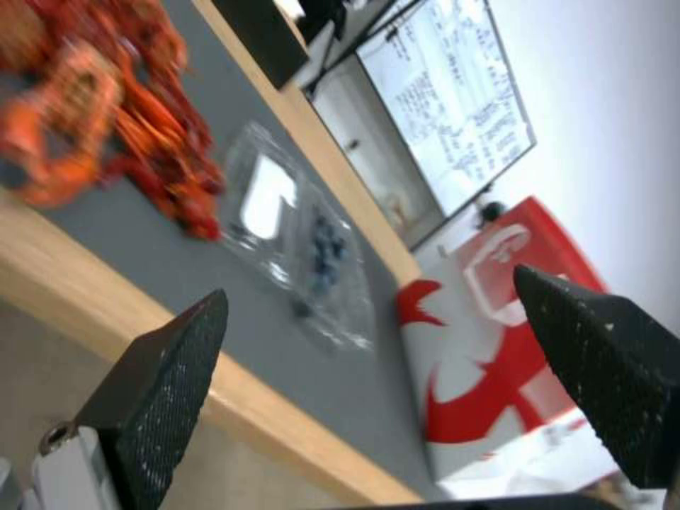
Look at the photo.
Relative to the camera, the surface at (409,169) sits at a depth of 342.1 centimeters.
Relative to the camera, the surface at (561,244) sits at a depth of 47.8 centimeters.
Between the surface at (409,169) and the surface at (513,319), the distance is 308.7 centimeters.
